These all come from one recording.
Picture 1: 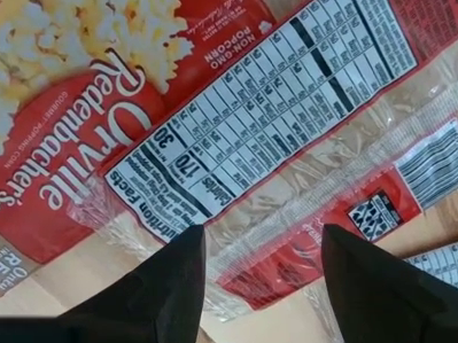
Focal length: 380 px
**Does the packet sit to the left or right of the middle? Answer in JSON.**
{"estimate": "right"}

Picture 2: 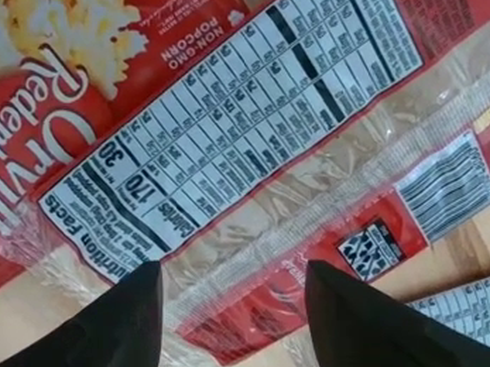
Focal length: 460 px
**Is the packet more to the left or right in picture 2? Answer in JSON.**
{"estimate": "right"}

